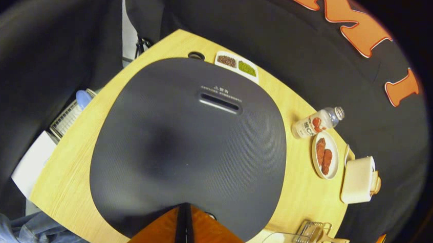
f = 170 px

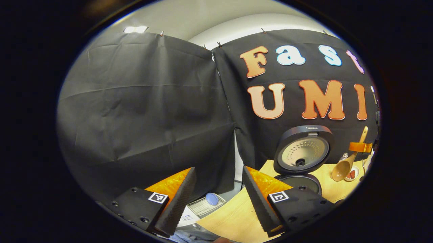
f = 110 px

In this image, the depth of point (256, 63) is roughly 32 inches.
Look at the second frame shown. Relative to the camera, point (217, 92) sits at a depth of 41 inches.
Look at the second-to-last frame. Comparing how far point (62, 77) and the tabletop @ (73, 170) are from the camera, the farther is point (62, 77).
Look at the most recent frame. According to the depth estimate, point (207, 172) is 34 inches from the camera.
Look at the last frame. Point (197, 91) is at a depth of 32 inches.
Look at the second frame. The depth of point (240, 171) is 50 inches.
